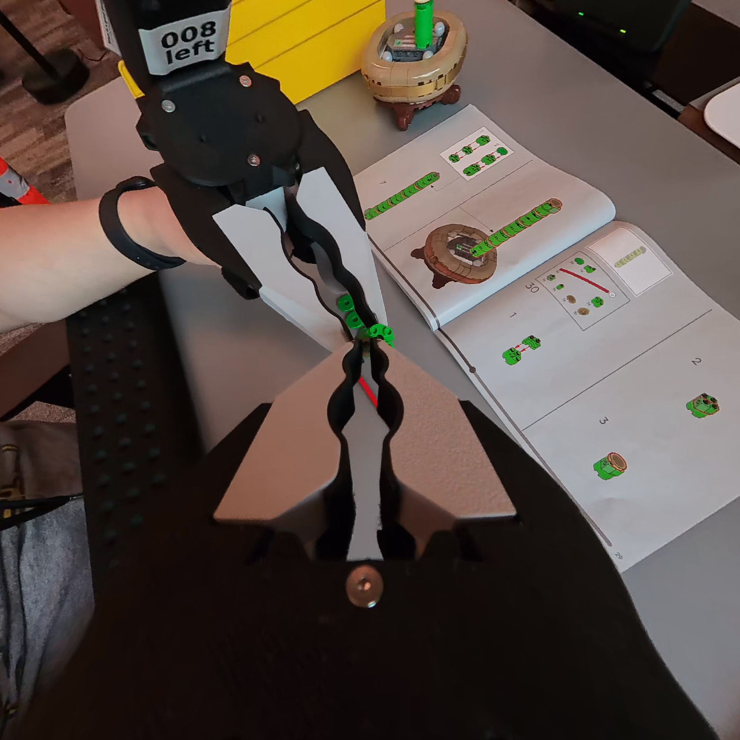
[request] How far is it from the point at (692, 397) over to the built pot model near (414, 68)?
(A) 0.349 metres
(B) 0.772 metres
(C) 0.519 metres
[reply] A
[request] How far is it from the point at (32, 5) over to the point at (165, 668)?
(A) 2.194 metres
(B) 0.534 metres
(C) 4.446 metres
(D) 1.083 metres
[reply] C
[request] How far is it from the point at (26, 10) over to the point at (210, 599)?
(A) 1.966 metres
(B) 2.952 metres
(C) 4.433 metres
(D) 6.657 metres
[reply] C
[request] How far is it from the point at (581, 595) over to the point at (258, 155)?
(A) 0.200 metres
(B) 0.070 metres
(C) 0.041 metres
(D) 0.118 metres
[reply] A
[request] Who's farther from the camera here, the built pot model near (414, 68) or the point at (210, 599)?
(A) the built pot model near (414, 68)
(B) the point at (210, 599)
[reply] A
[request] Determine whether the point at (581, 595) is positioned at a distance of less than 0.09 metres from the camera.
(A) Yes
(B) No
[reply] A
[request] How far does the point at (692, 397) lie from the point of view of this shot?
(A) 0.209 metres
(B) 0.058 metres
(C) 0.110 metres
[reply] A
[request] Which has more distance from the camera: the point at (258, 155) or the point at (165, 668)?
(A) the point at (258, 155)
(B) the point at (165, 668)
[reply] A
